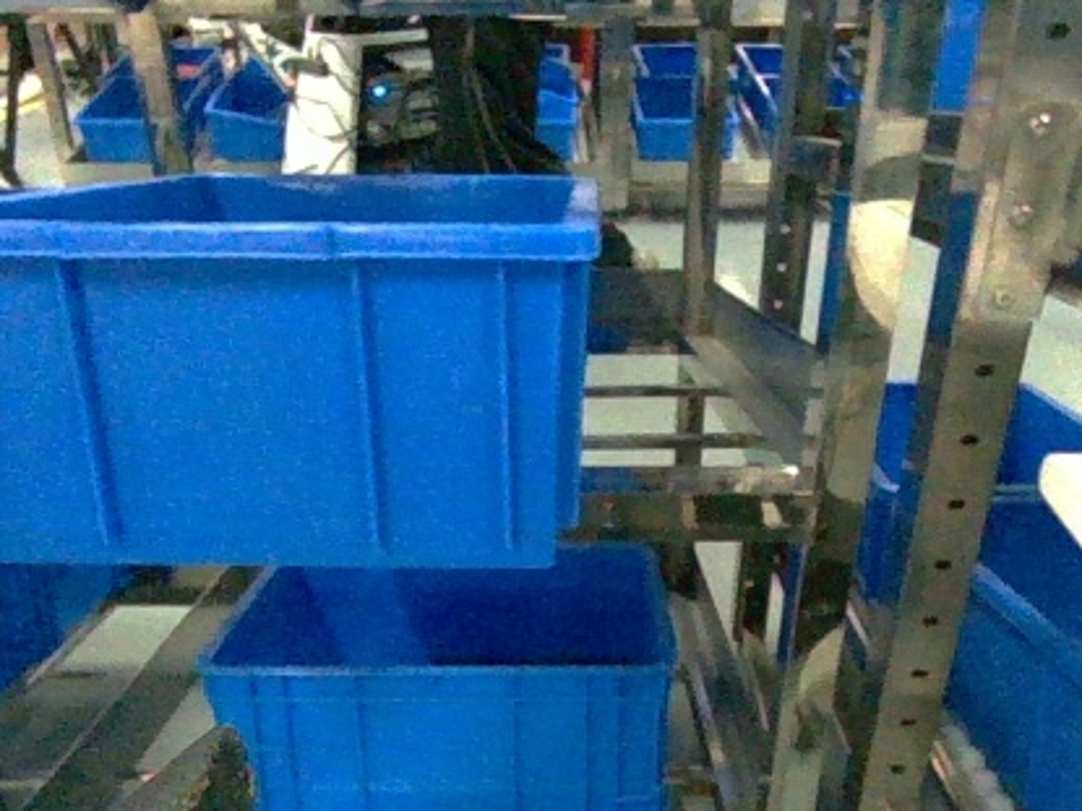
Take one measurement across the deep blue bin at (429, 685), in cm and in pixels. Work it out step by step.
Real span ≈ 40.2 cm
Endpoints: (207, 685), (668, 685)
Span in pixels = 668 - 207 = 461 px
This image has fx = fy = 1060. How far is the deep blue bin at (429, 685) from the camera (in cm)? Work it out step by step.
Depth = focal length · real span / span in pixels = 1060 · 40.2 / 461 = 92.4 cm
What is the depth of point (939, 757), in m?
0.967
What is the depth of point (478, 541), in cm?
52.8
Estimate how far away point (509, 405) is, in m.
0.497
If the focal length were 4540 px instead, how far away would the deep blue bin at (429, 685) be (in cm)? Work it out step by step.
Depth = focal length · real span / span in pixels = 4540 · 40.2 / 461 = 395.9 cm
